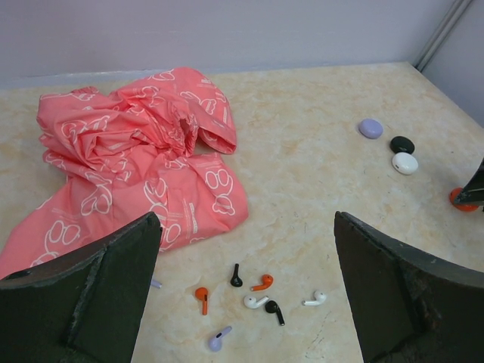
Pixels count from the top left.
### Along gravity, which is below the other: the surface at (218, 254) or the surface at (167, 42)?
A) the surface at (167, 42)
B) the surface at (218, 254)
B

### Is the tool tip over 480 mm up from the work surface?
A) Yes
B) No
B

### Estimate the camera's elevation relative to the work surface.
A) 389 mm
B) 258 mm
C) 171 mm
A

